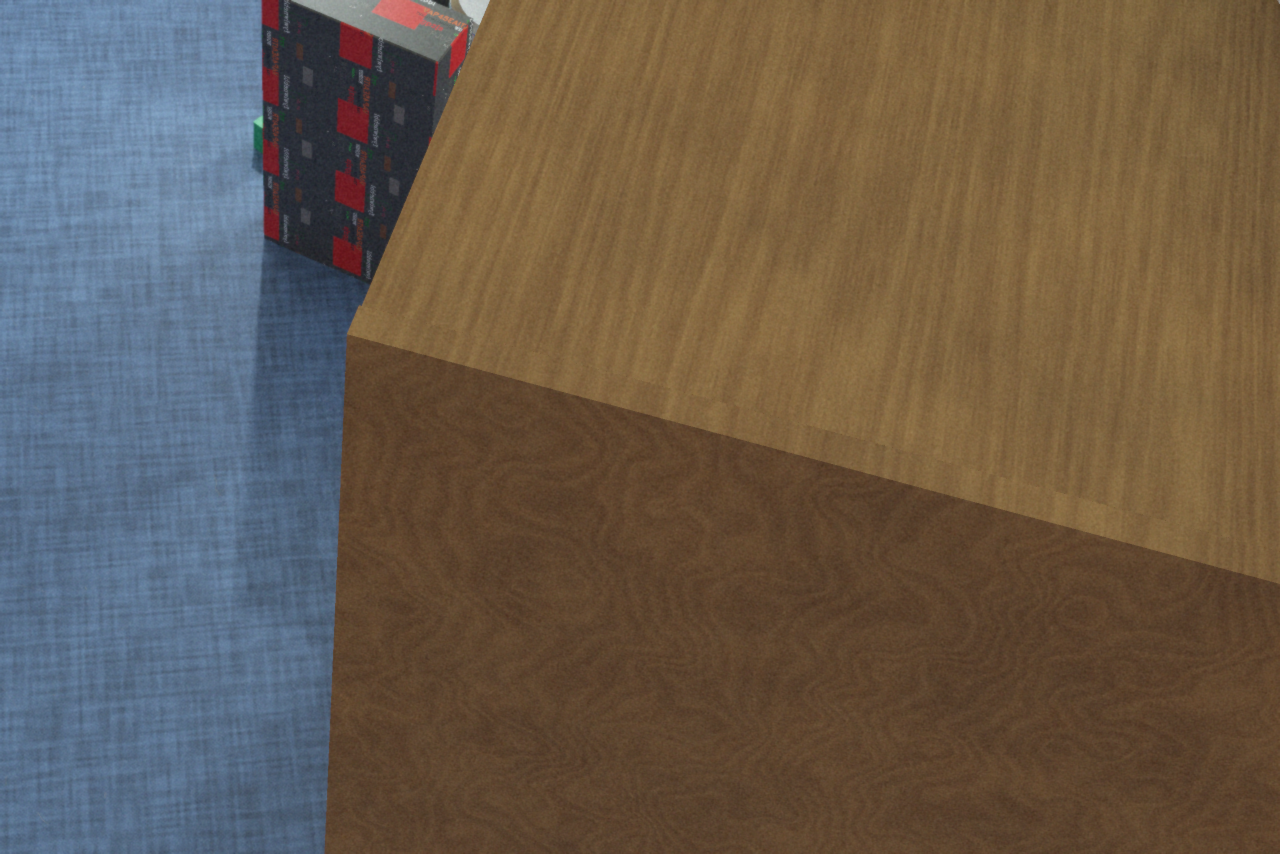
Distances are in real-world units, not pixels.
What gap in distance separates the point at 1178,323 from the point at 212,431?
64.9cm

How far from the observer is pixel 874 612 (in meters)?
0.449

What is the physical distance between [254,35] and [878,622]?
83.7 centimetres

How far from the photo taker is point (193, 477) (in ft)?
3.204

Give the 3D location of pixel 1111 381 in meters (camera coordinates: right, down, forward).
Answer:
(0.109, -0.010, 0.436)

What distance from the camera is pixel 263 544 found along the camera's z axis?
3.145 feet

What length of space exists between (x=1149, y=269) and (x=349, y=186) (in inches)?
24.76

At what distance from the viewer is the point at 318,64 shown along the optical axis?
3.143 feet

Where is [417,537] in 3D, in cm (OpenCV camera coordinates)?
(-5.5, 2.7, 46.6)

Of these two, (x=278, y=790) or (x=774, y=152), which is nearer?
(x=774, y=152)

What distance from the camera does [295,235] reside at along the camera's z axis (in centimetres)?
106.6

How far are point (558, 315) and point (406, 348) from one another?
36 mm

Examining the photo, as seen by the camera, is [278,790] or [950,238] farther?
[278,790]

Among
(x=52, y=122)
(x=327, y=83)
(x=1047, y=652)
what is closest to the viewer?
(x=1047, y=652)

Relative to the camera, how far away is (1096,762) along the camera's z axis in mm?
478

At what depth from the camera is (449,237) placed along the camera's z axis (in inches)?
17.02

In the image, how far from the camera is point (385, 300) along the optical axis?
1.373ft
